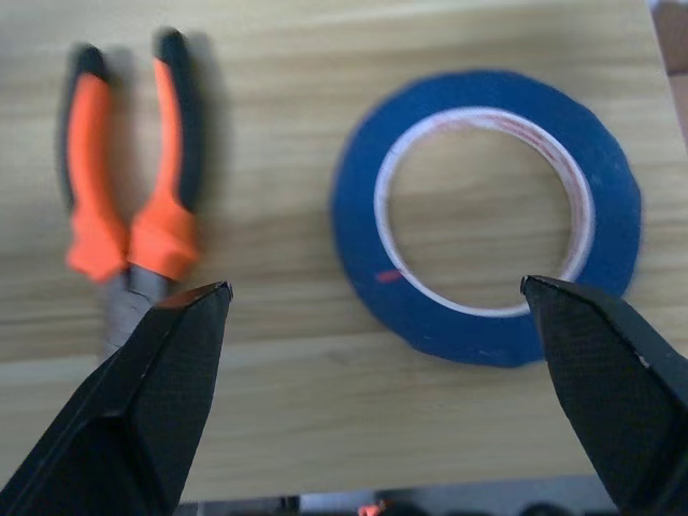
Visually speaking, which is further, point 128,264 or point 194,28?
point 194,28

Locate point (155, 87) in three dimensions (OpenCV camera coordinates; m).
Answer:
(-0.078, -0.073, 0.178)

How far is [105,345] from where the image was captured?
14.5 cm

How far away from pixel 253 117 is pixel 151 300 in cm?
8.5

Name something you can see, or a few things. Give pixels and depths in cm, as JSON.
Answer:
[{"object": "tape", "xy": [361, 205], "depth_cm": 16.5}]

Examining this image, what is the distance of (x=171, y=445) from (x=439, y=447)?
110 millimetres

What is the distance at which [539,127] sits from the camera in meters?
0.170

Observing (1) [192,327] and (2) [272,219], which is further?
(2) [272,219]

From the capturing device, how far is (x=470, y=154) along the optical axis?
172 millimetres

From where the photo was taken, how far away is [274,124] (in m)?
0.176

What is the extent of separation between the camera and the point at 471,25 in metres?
0.185

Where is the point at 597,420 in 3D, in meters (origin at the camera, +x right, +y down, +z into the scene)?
(0.045, 0.029, 0.074)

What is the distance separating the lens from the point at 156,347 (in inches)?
2.61

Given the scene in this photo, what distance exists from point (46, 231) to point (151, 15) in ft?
0.342

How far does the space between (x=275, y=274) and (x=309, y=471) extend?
0.072m

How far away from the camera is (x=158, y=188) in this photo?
6.03 inches

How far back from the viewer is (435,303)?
0.516ft
